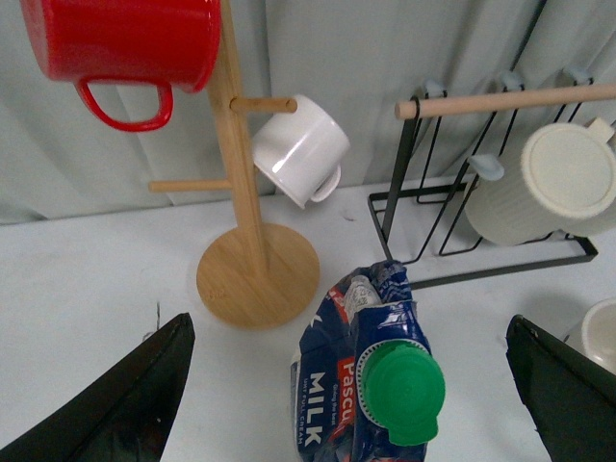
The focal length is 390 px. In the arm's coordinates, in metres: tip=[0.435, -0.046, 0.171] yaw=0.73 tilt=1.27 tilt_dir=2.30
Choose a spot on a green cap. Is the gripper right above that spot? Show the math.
Green cap: pixel (401, 393)
Spot straight below the gripper: (321, 440)
Offset right in the image ~ 0.025 m
Offset up in the image ~ -0.002 m
Image right, in the arm's axes = (cos(yaw), sin(yaw)) = (cos(0.73), sin(0.73)) = (0.745, 0.667)
Image up, in the arm's axes = (-sin(yaw), cos(yaw)) = (-0.667, 0.745)
Move = offset right * image right + offset up * image up = 0.025 * (0.745, 0.667) + (-0.002) * (-0.667, 0.745) = (0.020, 0.015) m
Goal = tip + move = (0.435, -0.046) + (0.020, 0.015) = (0.455, -0.031) m
Length of the move = sqrt(0.020**2 + 0.015**2) = 0.025 m
Lined up (within 0.02 m)? 0.025 >= 0.02, so no
